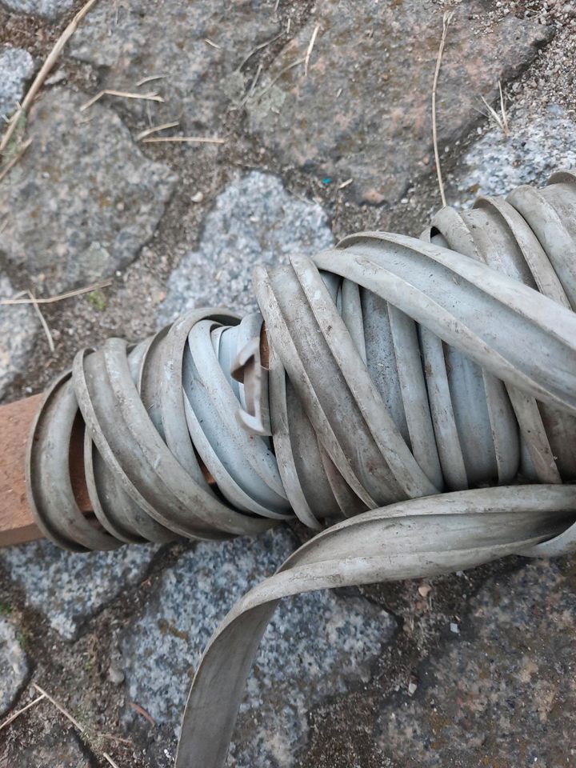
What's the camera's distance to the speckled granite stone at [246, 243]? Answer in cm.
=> 52.3 centimeters
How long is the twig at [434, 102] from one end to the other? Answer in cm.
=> 9.9 centimeters
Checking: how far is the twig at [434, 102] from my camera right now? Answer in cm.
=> 49.7 centimeters
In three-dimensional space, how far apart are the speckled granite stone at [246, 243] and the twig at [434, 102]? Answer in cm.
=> 12.1 centimeters
